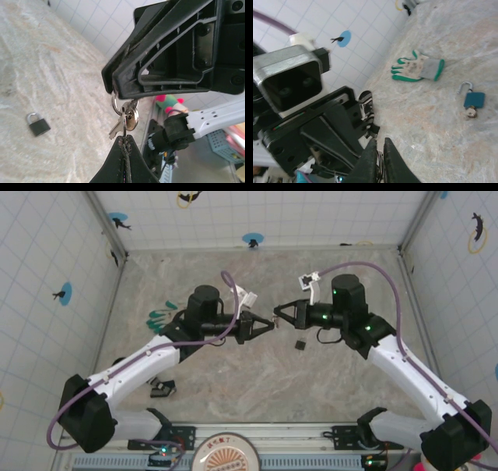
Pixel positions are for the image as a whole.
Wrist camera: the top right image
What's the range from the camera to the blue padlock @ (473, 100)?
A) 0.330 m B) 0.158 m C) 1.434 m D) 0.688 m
A)
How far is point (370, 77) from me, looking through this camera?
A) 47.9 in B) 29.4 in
B)
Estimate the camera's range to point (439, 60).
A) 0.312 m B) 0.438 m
B)
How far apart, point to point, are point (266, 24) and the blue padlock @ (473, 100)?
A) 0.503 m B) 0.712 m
B)
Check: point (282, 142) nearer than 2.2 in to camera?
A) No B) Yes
A)
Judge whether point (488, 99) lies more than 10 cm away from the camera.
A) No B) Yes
B)
